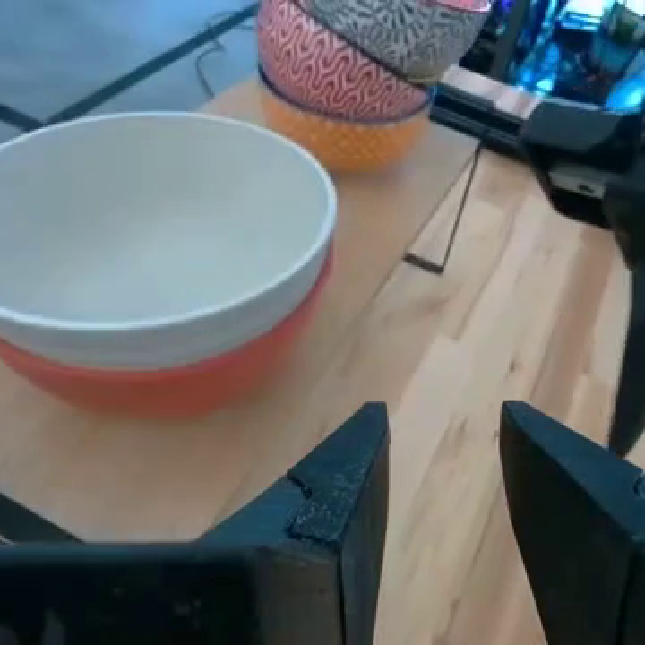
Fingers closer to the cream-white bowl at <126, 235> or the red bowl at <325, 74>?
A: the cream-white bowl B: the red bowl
A
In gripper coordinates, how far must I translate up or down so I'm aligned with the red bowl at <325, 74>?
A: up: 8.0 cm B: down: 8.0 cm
A
